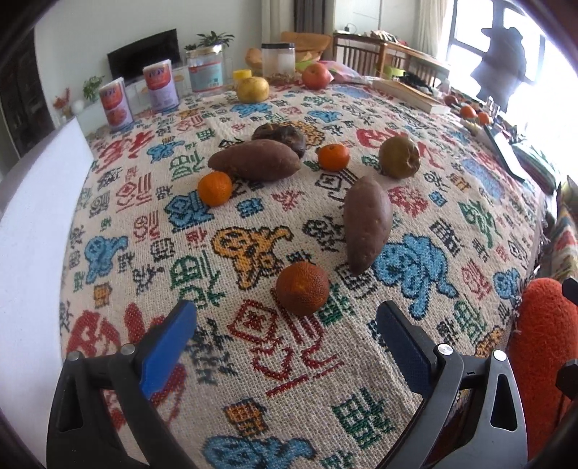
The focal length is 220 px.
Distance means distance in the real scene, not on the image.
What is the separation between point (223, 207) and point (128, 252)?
0.321 ft

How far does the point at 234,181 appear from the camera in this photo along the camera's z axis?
214 millimetres

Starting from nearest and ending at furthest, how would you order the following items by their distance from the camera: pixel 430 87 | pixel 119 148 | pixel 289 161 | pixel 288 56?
pixel 289 161 → pixel 119 148 → pixel 288 56 → pixel 430 87

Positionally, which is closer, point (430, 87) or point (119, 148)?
point (119, 148)

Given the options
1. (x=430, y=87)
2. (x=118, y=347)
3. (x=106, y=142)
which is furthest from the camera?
(x=430, y=87)

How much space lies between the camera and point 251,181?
0.699 ft

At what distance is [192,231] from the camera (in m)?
0.175

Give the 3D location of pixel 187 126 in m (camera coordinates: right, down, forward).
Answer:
(-0.163, -0.186, 0.311)

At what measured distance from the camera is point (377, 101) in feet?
1.303

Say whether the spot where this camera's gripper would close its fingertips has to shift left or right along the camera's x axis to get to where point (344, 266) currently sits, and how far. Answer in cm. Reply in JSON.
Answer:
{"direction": "right", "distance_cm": 4.2}

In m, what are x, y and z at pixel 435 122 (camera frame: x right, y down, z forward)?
(0.334, -0.260, 0.366)

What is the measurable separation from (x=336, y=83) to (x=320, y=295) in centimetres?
58.9

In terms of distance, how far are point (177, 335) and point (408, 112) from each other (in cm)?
53.3

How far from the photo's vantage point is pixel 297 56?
4.992ft

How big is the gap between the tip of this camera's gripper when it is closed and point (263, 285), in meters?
0.023

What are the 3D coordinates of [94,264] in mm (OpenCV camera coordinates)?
(-180, 25, 152)

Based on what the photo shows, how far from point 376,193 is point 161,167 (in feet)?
0.809

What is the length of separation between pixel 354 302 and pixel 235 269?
0.085 metres

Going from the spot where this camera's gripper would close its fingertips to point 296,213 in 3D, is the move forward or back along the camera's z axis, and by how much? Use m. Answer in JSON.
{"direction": "forward", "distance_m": 0.056}

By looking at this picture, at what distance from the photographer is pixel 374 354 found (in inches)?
4.56

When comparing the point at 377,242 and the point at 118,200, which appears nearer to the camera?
the point at 377,242

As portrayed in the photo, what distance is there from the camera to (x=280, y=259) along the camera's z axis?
15.9cm

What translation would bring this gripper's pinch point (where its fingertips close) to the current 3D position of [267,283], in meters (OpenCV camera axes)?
(-0.012, -0.005, 0.018)

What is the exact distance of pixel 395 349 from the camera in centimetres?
8.8

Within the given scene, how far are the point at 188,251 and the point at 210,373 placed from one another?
0.093 meters

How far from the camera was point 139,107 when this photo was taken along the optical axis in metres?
1.848

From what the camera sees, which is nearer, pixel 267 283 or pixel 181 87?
pixel 267 283
